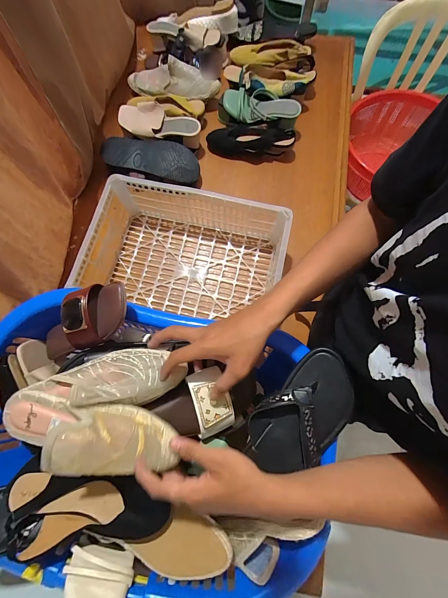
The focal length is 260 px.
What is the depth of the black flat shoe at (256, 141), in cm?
78.2
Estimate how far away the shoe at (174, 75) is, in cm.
79.6
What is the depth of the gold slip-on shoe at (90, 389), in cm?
36.8
